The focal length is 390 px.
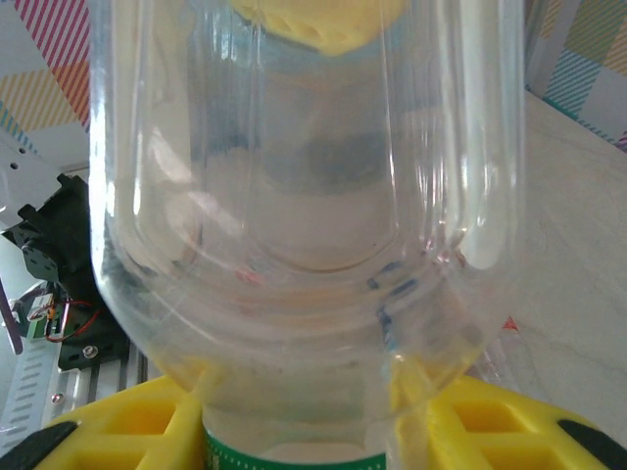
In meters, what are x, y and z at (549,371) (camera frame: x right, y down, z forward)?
(0.224, 0.126, 0.356)

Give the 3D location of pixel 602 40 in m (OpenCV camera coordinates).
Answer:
(0.458, -0.305, 0.595)

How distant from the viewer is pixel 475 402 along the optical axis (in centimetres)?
6.8

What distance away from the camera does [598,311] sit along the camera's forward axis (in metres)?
0.39

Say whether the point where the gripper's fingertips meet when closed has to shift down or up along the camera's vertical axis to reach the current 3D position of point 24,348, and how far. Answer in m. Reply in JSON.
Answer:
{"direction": "down", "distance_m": 0.089}

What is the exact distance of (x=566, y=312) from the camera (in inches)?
15.60

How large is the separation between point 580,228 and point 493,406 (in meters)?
0.51

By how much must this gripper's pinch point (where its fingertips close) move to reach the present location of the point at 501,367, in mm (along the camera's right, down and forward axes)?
(181, 90, 270)

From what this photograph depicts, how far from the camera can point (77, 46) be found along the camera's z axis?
55.6 cm

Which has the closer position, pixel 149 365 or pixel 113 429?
pixel 113 429

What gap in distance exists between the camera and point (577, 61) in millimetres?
643

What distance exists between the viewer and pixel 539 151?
23.24 inches

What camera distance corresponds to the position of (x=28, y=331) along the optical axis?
0.43 metres

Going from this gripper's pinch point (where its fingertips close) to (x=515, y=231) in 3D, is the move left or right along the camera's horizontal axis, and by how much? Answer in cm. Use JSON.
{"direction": "right", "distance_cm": 25.1}

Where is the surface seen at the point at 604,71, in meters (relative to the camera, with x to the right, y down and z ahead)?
(0.468, -0.260, 0.603)

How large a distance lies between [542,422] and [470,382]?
16 millimetres

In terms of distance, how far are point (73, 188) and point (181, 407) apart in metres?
0.38

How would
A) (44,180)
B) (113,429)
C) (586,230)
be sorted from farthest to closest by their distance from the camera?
(586,230)
(44,180)
(113,429)

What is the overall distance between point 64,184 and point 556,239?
552 millimetres

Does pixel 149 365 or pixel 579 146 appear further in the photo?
pixel 579 146

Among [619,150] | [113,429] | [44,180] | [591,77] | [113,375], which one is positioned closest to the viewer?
[113,429]

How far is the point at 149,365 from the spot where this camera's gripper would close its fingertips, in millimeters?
359

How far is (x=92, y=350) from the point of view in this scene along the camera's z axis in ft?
1.30

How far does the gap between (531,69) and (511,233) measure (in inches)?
18.09

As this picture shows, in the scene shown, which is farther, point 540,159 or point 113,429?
point 540,159

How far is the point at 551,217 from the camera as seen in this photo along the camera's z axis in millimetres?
492

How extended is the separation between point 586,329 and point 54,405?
0.53 m
